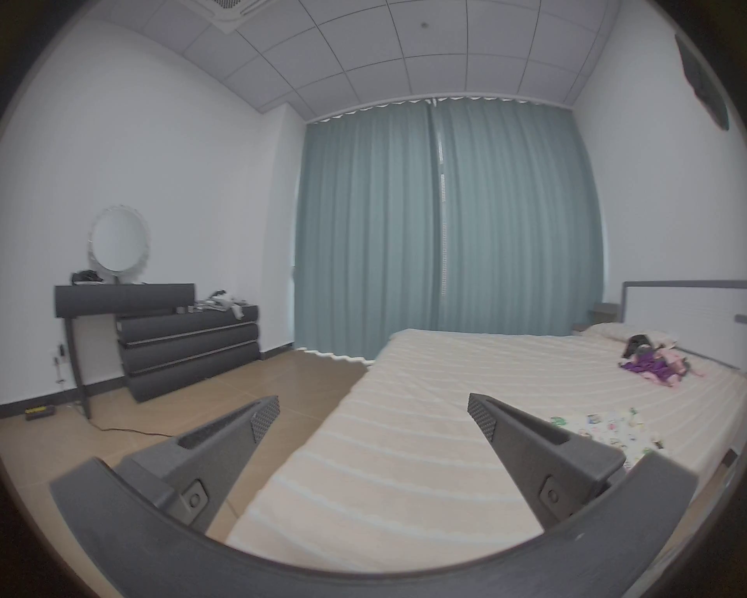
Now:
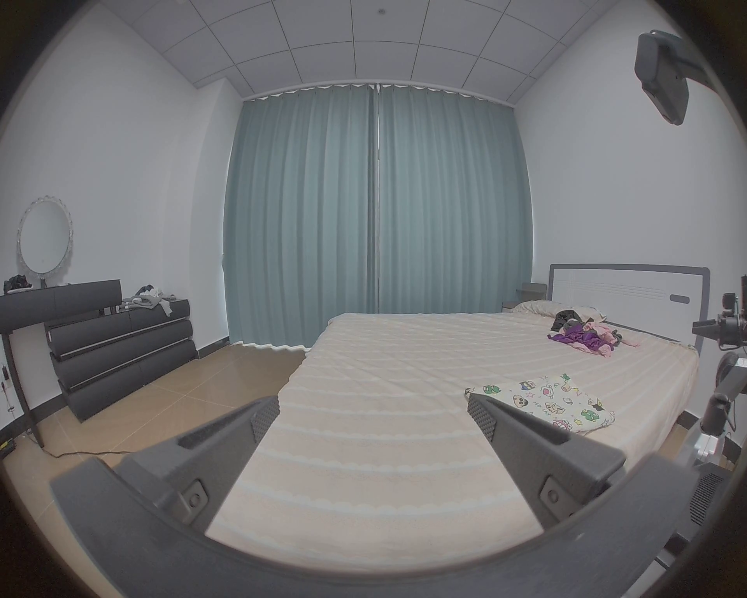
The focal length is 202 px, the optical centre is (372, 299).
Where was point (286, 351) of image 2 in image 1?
[345, 361]
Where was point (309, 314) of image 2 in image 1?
[372, 327]
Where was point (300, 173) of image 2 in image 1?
[365, 191]
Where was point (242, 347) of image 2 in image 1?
[304, 353]
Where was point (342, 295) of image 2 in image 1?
[406, 311]
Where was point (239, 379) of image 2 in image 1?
[299, 383]
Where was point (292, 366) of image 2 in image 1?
[353, 378]
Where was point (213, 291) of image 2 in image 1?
[282, 299]
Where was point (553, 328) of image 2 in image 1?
[625, 355]
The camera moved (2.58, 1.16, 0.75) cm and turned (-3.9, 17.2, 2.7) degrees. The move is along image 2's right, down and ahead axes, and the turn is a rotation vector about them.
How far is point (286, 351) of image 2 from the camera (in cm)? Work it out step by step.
In image 1: (345, 361)
Lens distortion: small
Without the rotation = (345, 361) rotated by (3.9, -17.2, -2.7) degrees = (283, 354)
Shift in x = 283 - 286 = -3 px, too small to triangulate
Depth by eye ~ 184.1 cm
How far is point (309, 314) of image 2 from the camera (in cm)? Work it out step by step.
In image 1: (372, 327)
Lens distortion: small
Without the rotation = (372, 327) rotated by (3.9, -17.2, -2.7) degrees = (311, 315)
Shift in x = 311 - 309 = 2 px, too small to triangulate
Depth by eye ~ 185.3 cm
